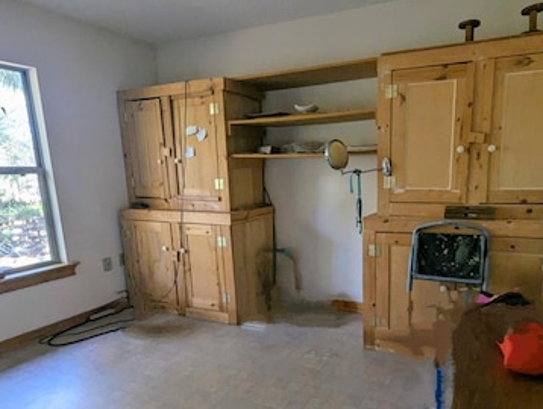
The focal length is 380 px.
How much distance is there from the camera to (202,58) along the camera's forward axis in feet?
13.3

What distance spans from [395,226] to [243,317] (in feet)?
5.50

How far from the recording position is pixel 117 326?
351cm

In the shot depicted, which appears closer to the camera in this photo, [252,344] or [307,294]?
[252,344]

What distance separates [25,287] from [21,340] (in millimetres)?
425

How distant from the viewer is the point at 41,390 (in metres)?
2.55

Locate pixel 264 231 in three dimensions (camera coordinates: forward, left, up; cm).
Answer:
(373, 3, -28)

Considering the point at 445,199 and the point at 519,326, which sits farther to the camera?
the point at 445,199

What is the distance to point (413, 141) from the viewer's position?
8.04ft

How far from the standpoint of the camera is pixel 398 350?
8.25 feet

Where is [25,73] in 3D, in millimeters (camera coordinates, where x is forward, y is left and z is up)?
(3494, 1913, 1012)

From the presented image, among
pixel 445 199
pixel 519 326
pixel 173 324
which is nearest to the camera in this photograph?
pixel 519 326

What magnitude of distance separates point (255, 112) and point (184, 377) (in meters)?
2.38

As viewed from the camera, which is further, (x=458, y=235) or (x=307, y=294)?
(x=307, y=294)

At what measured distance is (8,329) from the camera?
3.20 meters

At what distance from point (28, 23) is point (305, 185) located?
251cm

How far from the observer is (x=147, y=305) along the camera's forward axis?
391 centimetres

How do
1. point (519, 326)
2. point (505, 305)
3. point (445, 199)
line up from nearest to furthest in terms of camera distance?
point (519, 326) < point (505, 305) < point (445, 199)

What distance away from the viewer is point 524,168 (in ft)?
7.04

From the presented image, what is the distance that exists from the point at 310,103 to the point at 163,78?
5.81 feet

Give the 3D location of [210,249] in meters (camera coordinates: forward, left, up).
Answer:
(3.47, 0.51, -0.42)

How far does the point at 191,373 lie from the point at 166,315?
124cm

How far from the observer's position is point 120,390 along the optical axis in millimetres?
2455
